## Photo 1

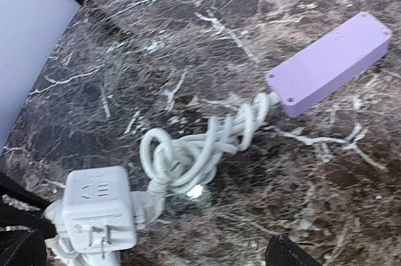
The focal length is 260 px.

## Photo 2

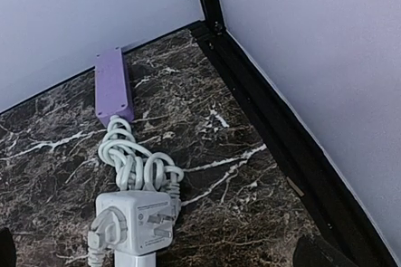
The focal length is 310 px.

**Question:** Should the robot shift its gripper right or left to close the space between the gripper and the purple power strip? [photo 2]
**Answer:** left

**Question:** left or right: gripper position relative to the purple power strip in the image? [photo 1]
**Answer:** left

